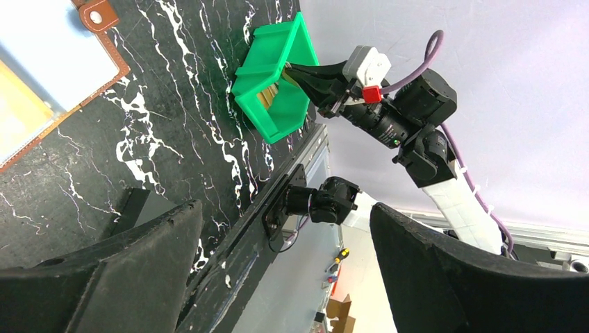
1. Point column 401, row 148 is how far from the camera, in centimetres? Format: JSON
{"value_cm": 46.1}
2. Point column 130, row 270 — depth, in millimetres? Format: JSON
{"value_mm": 83}
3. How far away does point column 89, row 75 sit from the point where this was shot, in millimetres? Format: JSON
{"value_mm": 254}
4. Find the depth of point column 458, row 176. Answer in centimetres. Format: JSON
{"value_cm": 45.7}
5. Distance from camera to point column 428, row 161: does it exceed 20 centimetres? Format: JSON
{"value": true}
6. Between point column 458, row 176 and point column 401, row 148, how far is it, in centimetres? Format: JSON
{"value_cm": 9.7}
